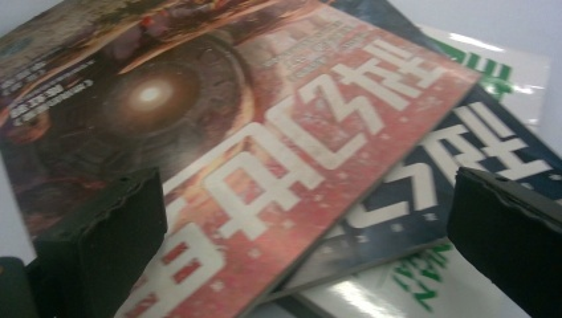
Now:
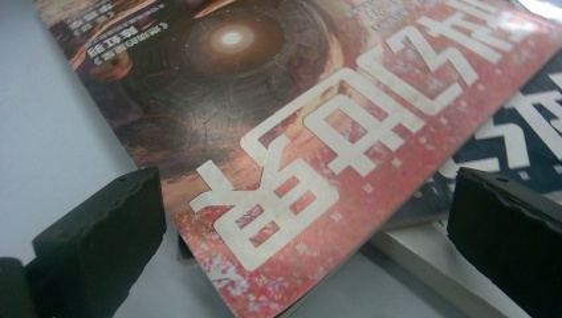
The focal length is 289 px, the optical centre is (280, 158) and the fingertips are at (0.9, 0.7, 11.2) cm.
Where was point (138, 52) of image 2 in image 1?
[58, 111]
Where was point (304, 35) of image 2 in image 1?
[220, 88]
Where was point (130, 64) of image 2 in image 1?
[48, 124]
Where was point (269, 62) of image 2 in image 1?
[181, 119]
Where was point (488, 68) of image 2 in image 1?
[394, 116]
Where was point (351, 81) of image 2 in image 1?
[257, 136]
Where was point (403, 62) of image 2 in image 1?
[312, 114]
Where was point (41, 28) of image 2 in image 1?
out of view
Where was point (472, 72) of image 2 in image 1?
[378, 120]
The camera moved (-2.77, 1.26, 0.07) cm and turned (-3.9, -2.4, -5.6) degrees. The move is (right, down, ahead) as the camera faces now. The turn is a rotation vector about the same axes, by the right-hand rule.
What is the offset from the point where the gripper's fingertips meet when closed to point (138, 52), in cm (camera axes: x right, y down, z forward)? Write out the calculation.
Match in image 1: (58, 111)
Lens distortion: small
With the camera's turn undone = (58, 111) rotated by (3.9, 2.4, 5.6) degrees = (80, 72)
Parallax in x = 80 − 138 = -58 px
Pixels from centre = 80 − 280 = -200 px
Depth = (focal length × move right − pixels from centre × move ahead) ÷ parallax = (289 × (-2.77) − (-200) × 0.07) ÷ (-58) = (-800.53 − (-14)) ÷ (-58) = -786.53 ÷ (-58) = 13.6 cm
Right of the camera = (x − centre x) × depth ÷ focal length = (138 − 280) × 13.6 ÷ 289 = -6.7 cm
Down from the camera = (y − centre y) × depth ÷ focal length = (52 − 158) × 13.6 ÷ 289 = -5.0 cm
Offset = (right, down, depth) − fingertips = (-6.7, -5.0, 13.6) − (0.9, 0.7, 11.2) = (-7.6, -5.7, 2.4) cm
Between the fingers? no
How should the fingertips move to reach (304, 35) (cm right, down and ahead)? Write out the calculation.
Match in image 1: (220, 88)
Lens distortion: small
With the camera's turn undone = (220, 88) rotated by (3.9, 2.4, 5.6) degrees = (240, 62)
Parallax in x = 240 − 304 = -64 px
Pixels from centre = 240 − 280 = -40 px
Depth = (focal length × move right − pixels from centre × move ahead) ÷ parallax = (289 × (-2.77) − (-40) × 0.07) ÷ (-64) = (-800.53 − (-2.8)) ÷ (-64) = -797.73 ÷ (-64) = 12.5 cm
Right of the camera = (x − centre x) × depth ÷ focal length = (304 − 280) × 12.5 ÷ 289 = 1.0 cm
Down from the camera = (y − centre y) × depth ÷ focal length = (35 − 158) × 12.5 ÷ 289 = -5.3 cm
Offset = (right, down, depth) − fingertips = (1.0, -5.3, 12.5) − (0.9, 0.7, 11.2) = (0.1, -6.0, 1.3) cm
Between the fingers? no
